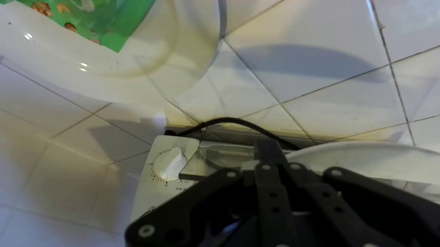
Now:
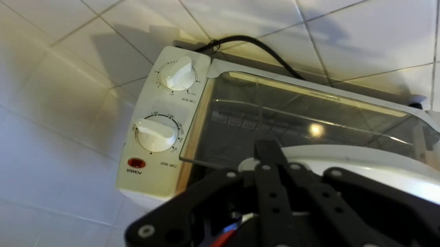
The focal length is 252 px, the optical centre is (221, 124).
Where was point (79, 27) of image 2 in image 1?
[76, 122]
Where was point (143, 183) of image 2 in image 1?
out of view
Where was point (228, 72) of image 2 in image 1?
[217, 150]
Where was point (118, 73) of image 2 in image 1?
[117, 152]
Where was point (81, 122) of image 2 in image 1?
[85, 203]
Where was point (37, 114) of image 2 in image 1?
[42, 206]
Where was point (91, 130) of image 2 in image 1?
[95, 209]
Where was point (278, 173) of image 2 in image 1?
on the gripper
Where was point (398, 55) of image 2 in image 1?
[373, 120]
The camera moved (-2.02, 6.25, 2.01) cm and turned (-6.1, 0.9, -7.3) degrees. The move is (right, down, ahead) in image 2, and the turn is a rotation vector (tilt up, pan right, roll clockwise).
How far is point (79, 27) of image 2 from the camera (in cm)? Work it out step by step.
In image 1: (76, 122)
Lens distortion: small
With the camera's turn undone = (76, 122) rotated by (6.1, -0.9, 7.3) degrees = (72, 76)
Parallax in y = 76 - 27 = 49 px
Pixels from centre = 76 - 124 = -48 px
Depth = (focal length · move down - pixels from centre · move ahead) / parallax = (252 · 6.25 - (-48) · 2.01) / 49 = (1575 - (-96.48)) / 49 = 1671.48 / 49 = 34.1 cm
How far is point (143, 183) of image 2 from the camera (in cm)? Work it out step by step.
In image 1: out of view, so can't triangulate
Estimated depth ≈ 22.8 cm
